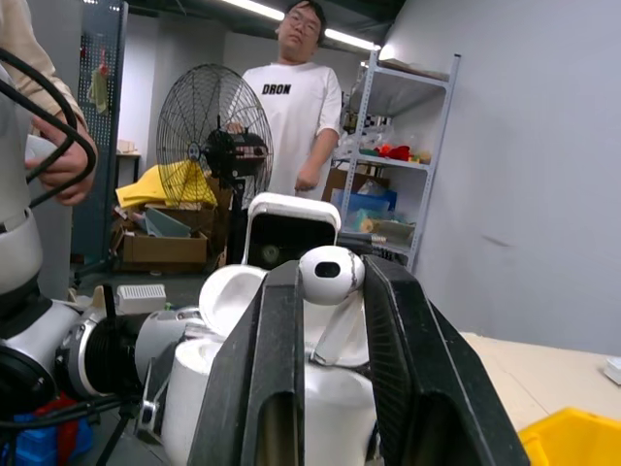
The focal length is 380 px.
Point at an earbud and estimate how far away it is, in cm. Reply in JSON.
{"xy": [330, 275], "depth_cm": 9.7}
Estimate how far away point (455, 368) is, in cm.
6.2
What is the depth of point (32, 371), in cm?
23.8
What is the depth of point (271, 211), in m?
0.179
